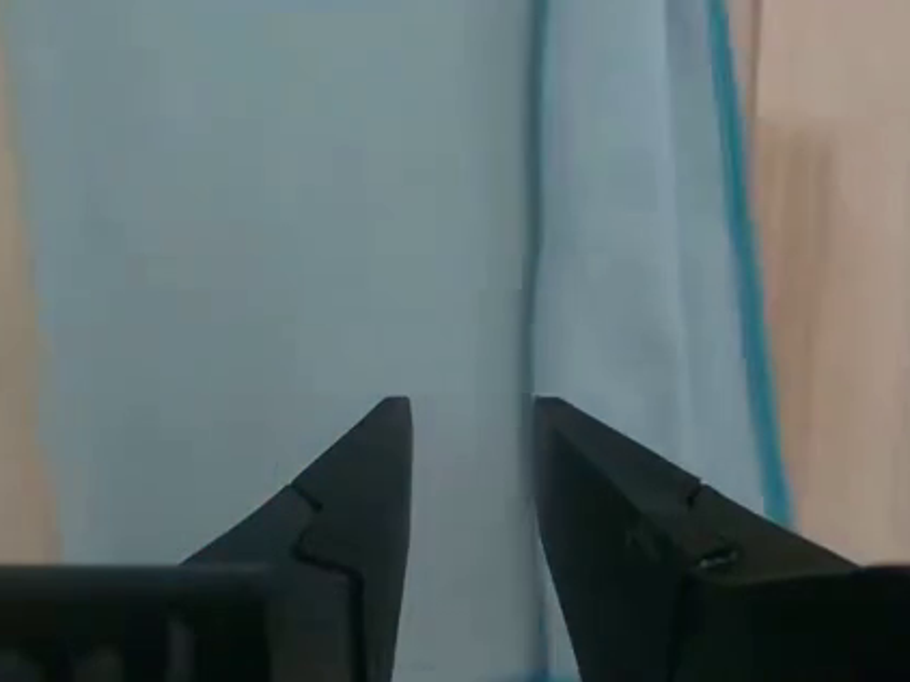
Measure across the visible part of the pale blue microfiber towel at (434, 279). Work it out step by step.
Real span ≈ 15.5 cm
Opposite edges: (39, 317), (733, 251)
Span in pixels = √((733 - 39)² + (317 - 251)²) = 697 px
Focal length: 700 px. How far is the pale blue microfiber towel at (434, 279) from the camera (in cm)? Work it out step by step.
Distance from the camera = focal length · real span / span in pixels = 700 · 15.5 / 697 = 15.6 cm
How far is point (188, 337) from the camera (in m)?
0.145
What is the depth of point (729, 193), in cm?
16.8
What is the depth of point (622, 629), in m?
0.072
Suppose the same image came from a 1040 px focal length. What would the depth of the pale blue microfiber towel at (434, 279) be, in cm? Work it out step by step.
Distance from the camera = focal length · real span / span in pixels = 1040 · 15.5 / 697 = 23.1 cm
